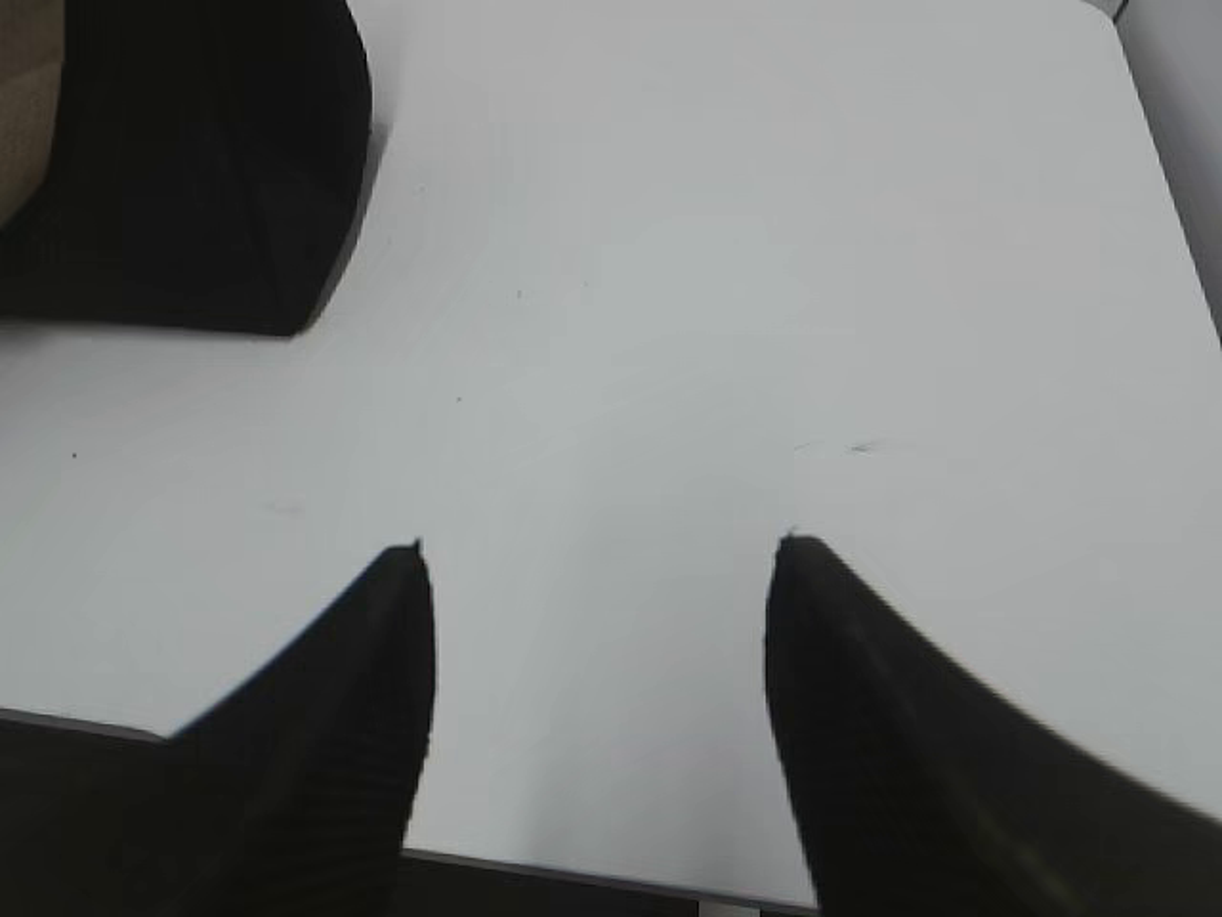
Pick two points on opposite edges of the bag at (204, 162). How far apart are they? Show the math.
Physical size ≈ 12.6 cm
Edge pixels: (51, 153), (364, 172)
Size in pixels = √((364 - 51)² + (172 - 153)²) = 314 px
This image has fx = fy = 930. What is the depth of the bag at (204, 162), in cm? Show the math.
Distance from the camera = focal length × physical size / size in pixels = 930 × 12.6 / 314 = 37.3 cm
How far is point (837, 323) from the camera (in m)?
0.422
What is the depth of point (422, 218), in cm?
44.6
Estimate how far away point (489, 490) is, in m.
0.369
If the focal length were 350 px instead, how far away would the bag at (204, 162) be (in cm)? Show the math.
Distance from the camera = focal length × physical size / size in pixels = 350 × 12.6 / 314 = 14.0 cm
